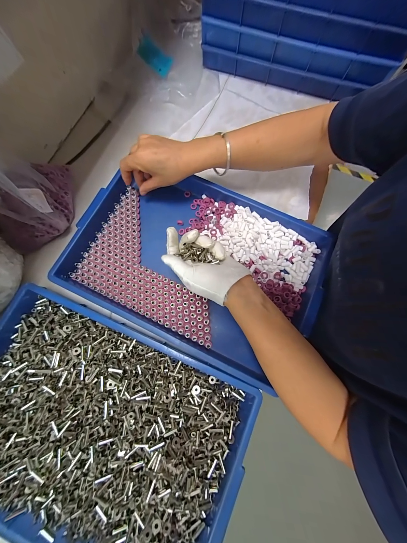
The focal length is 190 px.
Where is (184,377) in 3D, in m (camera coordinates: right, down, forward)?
(-0.029, 0.167, 0.299)

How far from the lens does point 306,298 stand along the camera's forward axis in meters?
0.341

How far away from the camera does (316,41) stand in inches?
14.83

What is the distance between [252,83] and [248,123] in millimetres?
116

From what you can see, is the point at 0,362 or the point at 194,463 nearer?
the point at 194,463

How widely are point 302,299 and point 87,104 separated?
650mm

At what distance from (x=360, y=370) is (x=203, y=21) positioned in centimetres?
69.0

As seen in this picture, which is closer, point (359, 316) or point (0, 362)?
point (359, 316)

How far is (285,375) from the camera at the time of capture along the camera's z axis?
0.796ft

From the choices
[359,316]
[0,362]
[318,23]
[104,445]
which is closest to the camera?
[359,316]

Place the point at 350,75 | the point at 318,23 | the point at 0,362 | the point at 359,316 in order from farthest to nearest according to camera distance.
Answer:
the point at 350,75, the point at 318,23, the point at 0,362, the point at 359,316

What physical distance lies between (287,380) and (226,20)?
67.7cm

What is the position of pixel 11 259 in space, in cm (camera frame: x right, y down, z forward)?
(-33.3, -2.1, 33.0)

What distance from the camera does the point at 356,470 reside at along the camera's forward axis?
20.7 cm

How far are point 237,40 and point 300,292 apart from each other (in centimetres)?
55.5

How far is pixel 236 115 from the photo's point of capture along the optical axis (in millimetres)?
454

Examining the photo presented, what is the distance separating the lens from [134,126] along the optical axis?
0.440 meters

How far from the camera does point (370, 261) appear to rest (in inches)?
8.60

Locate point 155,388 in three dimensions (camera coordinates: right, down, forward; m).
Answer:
(-0.073, 0.179, 0.290)

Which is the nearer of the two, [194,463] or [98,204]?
[194,463]

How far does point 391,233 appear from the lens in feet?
0.670

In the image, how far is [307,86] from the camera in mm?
446

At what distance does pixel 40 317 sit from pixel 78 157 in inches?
13.23
